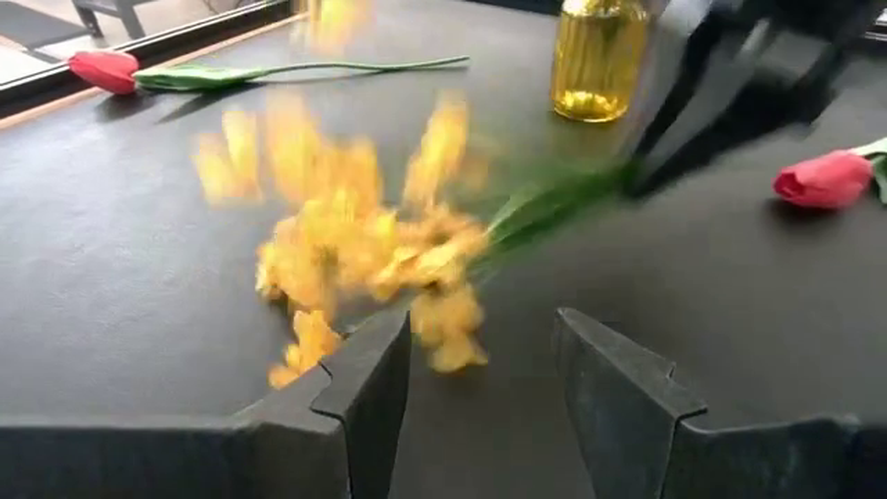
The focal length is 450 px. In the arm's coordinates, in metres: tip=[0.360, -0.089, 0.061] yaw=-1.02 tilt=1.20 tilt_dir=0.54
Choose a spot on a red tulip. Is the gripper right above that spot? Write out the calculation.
Red tulip: at (106, 68)
Going straight down, the gripper lands at: (474, 462)
Offset right in the picture ≈ -0.291 m
Offset up in the picture ≈ 0.308 m
Picture right, in the arm's axes = (cos(yaw), sin(yaw)) = (cos(-1.02), sin(-1.02)) = (0.523, -0.852)
Picture up, in the arm's axes = (-sin(yaw), cos(yaw)) = (0.852, 0.523)
Move = offset right × picture right + offset up × picture up = -0.291 × (0.523, -0.852) + 0.308 × (0.852, 0.523) = (0.110, 0.409) m
Target = tip + move = (0.360, -0.089) + (0.110, 0.409) = (0.470, 0.320) m
Length of the move = √(0.110² + 0.409²) = 0.424 m
Lined up (within 0.02 m)? 0.424 ≥ 0.02, so no
